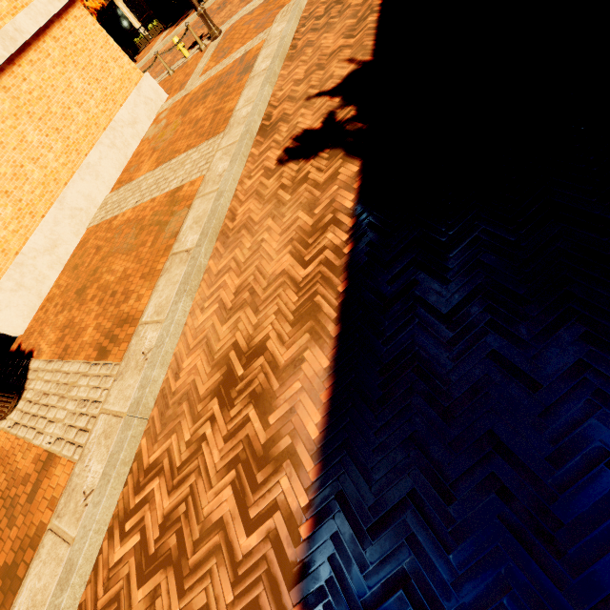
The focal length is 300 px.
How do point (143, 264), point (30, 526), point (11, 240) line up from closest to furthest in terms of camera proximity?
1. point (30, 526)
2. point (143, 264)
3. point (11, 240)

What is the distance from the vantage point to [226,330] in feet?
12.0

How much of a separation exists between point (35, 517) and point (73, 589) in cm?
135

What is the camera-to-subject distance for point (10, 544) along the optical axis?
372 centimetres

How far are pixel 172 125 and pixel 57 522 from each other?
31.0 feet

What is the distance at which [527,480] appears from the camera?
172cm

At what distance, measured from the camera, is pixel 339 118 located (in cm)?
453

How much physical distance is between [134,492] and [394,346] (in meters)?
3.11

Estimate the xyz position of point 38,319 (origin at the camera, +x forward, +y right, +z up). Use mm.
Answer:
(7102, -6203, -344)

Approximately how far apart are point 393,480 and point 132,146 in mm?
11775

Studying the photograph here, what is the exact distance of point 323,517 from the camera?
218 cm

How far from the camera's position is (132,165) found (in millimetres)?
9203

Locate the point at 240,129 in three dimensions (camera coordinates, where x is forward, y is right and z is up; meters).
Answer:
(5.97, -1.26, 3.44)

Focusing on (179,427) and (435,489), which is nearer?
(435,489)

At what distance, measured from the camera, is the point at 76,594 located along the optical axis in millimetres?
2932

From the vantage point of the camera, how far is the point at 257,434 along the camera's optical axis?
2773 millimetres

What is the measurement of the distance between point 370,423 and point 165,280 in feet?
12.5

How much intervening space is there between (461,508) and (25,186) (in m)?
10.6

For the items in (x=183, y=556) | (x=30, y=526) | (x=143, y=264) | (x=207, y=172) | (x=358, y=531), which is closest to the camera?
(x=358, y=531)

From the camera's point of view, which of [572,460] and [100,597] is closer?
[572,460]

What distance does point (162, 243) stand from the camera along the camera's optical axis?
5.46 meters

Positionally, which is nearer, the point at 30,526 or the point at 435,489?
the point at 435,489

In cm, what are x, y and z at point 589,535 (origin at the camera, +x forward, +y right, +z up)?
(152, 142, -115)
